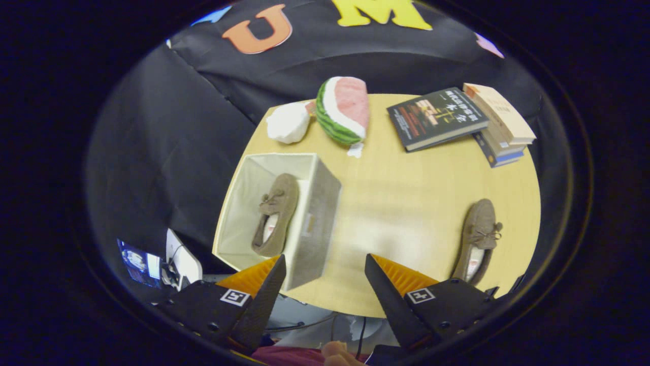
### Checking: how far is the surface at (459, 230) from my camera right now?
Relative to the camera, the surface at (459, 230) sits at a depth of 27.4 centimetres.

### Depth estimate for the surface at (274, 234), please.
Looking through the camera, the surface at (274, 234) is about 34.7 centimetres away.

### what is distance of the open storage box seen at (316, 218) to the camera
Seen from the camera, the open storage box seen at (316, 218) lies at a depth of 28.4 centimetres.

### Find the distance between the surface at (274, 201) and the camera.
Relative to the camera, the surface at (274, 201) sits at a depth of 38.2 centimetres.

